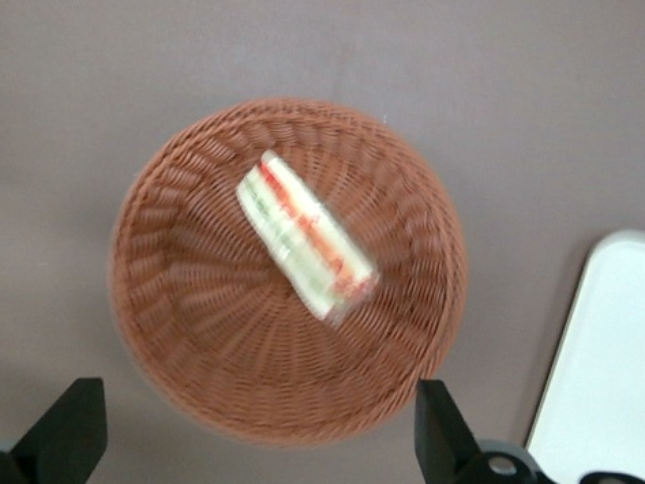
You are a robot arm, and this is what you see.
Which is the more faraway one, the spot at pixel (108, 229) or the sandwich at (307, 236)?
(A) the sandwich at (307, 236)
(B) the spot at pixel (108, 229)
(B) the spot at pixel (108, 229)
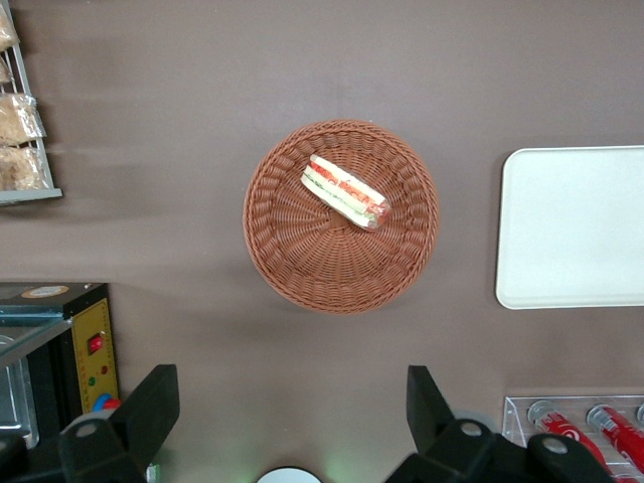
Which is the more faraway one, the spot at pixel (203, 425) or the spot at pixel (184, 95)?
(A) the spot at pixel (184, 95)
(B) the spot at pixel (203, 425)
(B) the spot at pixel (203, 425)
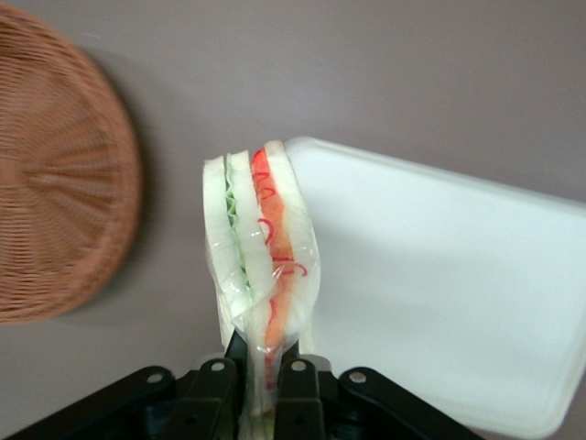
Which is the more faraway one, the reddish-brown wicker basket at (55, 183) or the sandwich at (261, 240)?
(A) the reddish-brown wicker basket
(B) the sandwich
(A) the reddish-brown wicker basket
